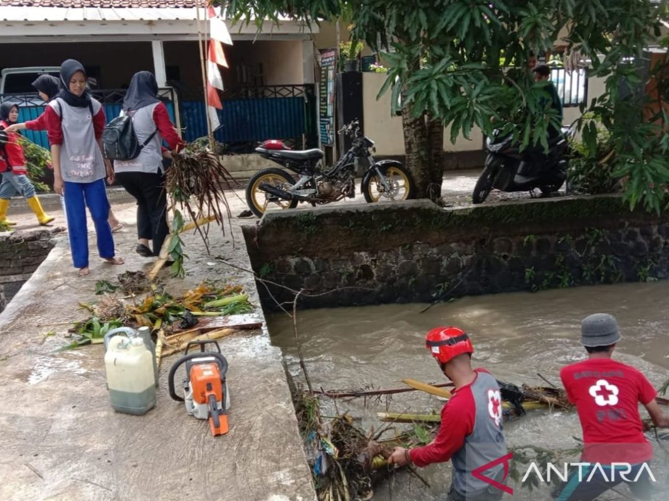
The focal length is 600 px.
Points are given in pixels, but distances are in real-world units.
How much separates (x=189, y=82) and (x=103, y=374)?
12705 mm

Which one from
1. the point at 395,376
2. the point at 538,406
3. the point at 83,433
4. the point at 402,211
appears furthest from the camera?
the point at 402,211

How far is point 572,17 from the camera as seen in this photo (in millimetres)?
3981

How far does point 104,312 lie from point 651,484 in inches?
134

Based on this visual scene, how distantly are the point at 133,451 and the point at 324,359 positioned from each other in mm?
2871

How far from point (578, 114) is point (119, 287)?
1024cm

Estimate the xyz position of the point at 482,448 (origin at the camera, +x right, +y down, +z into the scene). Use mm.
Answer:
(637, 851, 2581)

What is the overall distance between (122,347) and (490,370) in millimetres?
3145

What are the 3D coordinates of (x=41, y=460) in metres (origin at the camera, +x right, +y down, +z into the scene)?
(-1.25, 0.90, 2.62)

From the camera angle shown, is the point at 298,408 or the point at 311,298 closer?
the point at 298,408

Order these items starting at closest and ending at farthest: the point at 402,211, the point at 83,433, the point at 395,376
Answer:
the point at 83,433 < the point at 395,376 < the point at 402,211

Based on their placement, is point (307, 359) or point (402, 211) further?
point (402, 211)

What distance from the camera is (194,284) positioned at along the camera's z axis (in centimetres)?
487

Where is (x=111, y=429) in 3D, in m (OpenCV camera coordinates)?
(-1.05, 0.84, 2.87)

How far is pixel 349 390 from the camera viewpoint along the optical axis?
15.2 feet

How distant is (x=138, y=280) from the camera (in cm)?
489

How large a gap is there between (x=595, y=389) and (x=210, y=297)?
2.83 meters

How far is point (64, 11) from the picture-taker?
422 inches

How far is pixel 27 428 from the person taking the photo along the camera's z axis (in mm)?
2889

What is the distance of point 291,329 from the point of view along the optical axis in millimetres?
6241

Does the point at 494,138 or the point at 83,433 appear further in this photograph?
the point at 494,138

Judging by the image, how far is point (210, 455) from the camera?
2617mm

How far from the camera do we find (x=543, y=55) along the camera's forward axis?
170 inches
